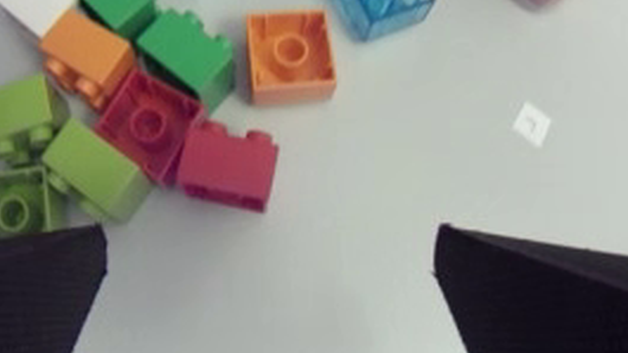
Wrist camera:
Is it more than 50 cm from the camera to the point at (x=513, y=143)? Return a boolean.
False

distance from camera to the point at (x=477, y=257)? (Unit: cm)
10 cm.

What is the distance between the camera and the point at (x=539, y=46)? (Unit: cm)
24 cm.

Is the point at (x=53, y=188) or the point at (x=278, y=112) the nearer one?
The point at (x=53, y=188).

Give me the range from the camera to the point at (x=463, y=29). (Unit: cm)
23 cm.

